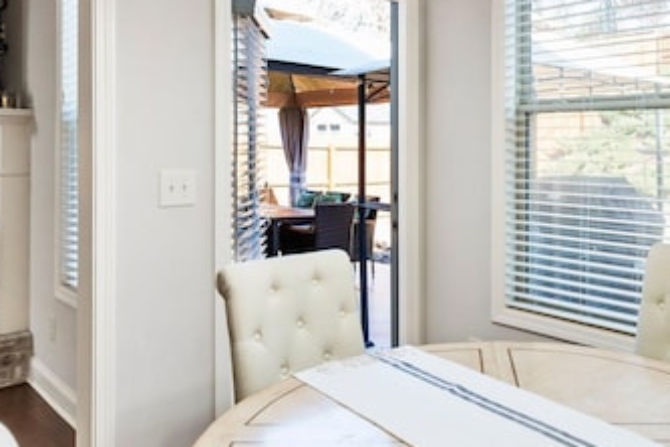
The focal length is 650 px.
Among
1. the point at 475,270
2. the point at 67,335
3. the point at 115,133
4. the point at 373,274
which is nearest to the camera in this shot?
the point at 115,133

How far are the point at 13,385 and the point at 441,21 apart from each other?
314cm

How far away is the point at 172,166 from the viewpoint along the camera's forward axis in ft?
8.00

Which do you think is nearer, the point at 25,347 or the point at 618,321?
the point at 618,321

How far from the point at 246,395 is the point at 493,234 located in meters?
1.35

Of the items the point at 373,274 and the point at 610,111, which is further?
the point at 373,274

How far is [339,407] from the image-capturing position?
1487 millimetres

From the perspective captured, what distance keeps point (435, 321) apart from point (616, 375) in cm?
156

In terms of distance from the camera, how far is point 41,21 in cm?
391

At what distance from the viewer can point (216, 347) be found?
2.57m

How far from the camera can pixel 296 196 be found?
29.7 ft

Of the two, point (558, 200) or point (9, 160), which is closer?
point (558, 200)

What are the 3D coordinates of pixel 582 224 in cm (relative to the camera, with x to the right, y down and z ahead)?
(99, 1, 248)

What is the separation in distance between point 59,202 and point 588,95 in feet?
8.84

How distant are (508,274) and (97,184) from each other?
1.61 meters

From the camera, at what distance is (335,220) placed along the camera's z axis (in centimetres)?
538

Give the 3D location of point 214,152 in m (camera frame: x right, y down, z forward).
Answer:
(-0.42, -0.26, 2.51)

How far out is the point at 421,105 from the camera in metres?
3.09

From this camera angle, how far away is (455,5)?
2911 mm

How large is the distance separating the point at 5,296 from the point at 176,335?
6.66 feet

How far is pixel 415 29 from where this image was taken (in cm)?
304

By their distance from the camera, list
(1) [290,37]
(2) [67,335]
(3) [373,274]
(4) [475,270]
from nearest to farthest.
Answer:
(4) [475,270], (2) [67,335], (1) [290,37], (3) [373,274]

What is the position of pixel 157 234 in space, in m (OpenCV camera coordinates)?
(-0.59, 0.04, 2.43)
